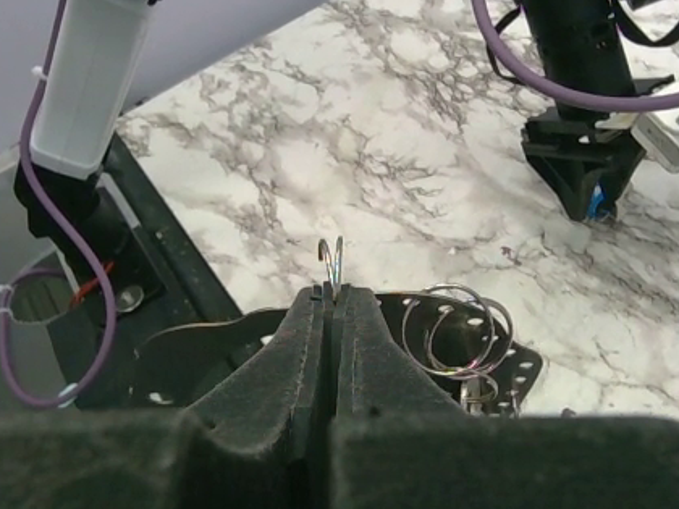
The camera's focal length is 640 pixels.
**How far from the camera would you say the point at x=650, y=0 is? [m]**
0.395 m

**Taking depth into account, what's the distance between the point at x=590, y=173 and the point at x=459, y=214? [m]**
0.143 m

**In three-dimensional space, how far apart are the point at x=650, y=0 and the point at x=424, y=73? [m]**
0.351 m

